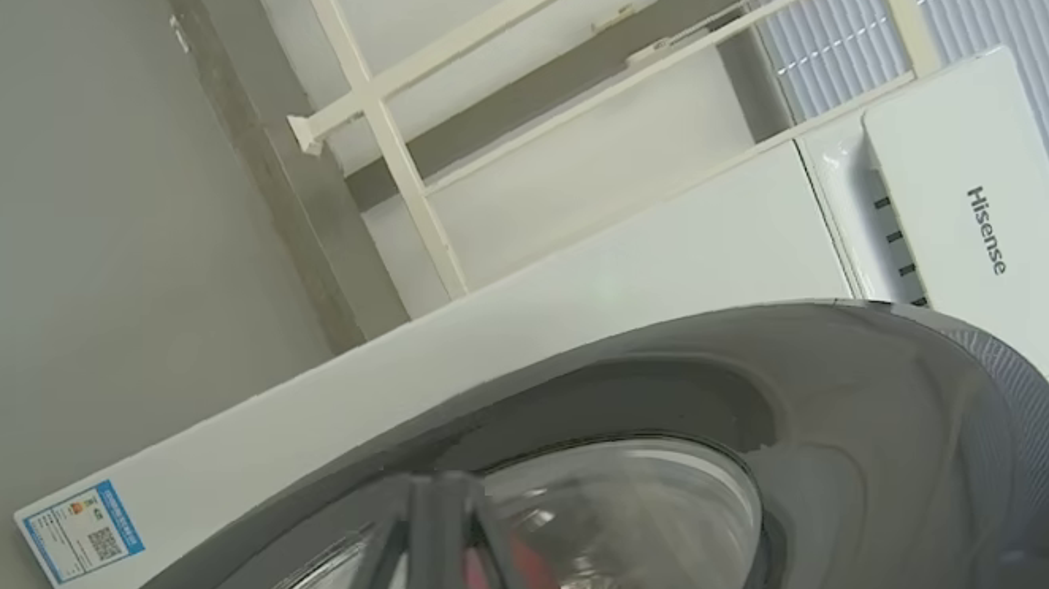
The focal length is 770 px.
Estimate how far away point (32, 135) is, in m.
0.847
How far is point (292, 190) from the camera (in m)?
1.172
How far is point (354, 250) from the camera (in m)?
1.263
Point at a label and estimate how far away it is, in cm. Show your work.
Location: (83, 529)
Opposite edges: (67, 499), (99, 568)
Size in the image = sqrt((99 - 67)^2 + (568 - 499)^2) = 76 px
Real size ≈ 6.3 cm
Distance = focal length * real size / size in the image = 770 * 6.3 / 76 = 63.8 cm
